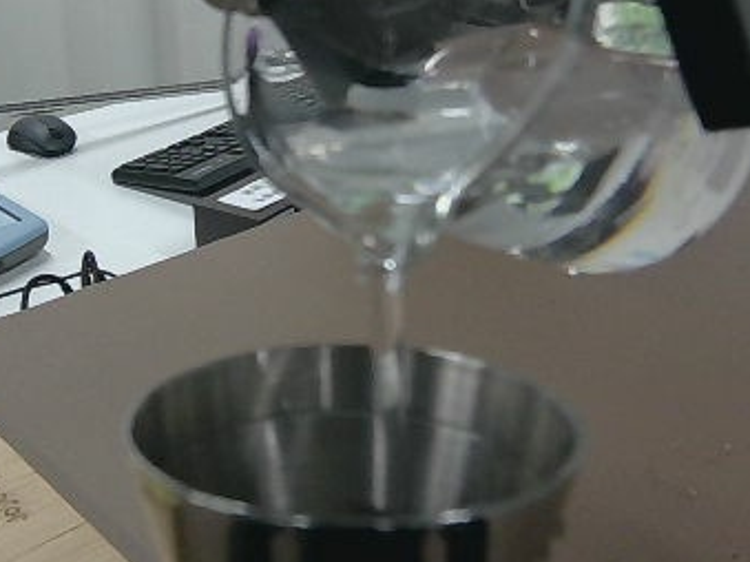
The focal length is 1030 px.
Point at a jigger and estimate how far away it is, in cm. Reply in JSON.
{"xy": [355, 538], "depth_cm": 9.7}
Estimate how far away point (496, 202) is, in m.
0.144
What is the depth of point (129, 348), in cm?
65.3
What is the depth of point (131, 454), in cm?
11.0
